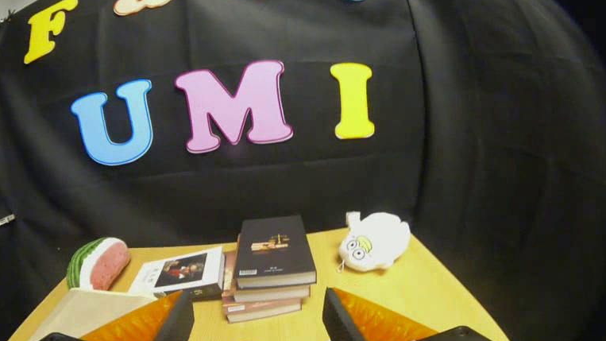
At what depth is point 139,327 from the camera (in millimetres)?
76

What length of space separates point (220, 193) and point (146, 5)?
907mm

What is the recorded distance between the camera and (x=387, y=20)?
2.957 feet

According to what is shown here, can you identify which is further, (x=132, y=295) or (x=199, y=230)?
(x=199, y=230)

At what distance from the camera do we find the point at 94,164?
76.9 centimetres

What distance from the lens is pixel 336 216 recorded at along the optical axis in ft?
3.452

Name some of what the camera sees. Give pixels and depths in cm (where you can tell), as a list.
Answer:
- pale beige box [90,311]
- white plush toy [374,242]: 63.4 cm
- watermelon-slice toy [99,262]: 52.3 cm

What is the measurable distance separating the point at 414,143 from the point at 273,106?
62.3cm

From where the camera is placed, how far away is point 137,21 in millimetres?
669

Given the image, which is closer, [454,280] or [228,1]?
[454,280]

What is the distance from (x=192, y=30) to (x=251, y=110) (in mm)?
410

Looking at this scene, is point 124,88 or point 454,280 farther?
point 124,88

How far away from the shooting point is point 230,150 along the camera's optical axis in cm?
88.7

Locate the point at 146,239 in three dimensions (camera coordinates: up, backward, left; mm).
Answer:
(-318, -882, 627)

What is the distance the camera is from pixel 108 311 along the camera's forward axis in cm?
29.7

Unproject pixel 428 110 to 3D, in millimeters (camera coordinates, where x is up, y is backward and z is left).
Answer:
(307, -1029, -560)

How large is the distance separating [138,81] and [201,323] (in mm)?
894

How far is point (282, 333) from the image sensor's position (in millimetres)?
435
